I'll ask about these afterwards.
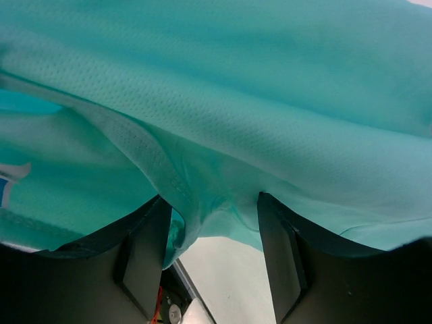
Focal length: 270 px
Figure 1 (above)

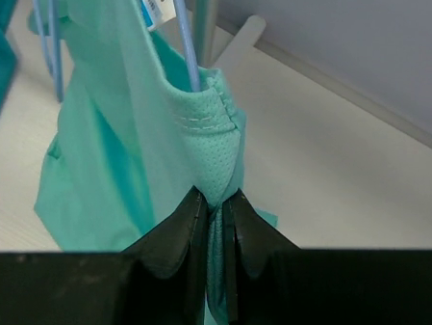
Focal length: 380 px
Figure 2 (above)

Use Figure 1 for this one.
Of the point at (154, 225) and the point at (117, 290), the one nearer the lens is the point at (117, 290).
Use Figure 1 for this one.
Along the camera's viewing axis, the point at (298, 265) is 8 cm out.
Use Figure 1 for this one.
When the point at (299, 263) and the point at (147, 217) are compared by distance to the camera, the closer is the point at (299, 263).
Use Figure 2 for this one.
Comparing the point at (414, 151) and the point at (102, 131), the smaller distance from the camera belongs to the point at (102, 131).
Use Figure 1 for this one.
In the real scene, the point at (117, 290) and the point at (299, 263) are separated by 5 cm, point to point.
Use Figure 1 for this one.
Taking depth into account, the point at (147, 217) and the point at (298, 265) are 6 cm apart.
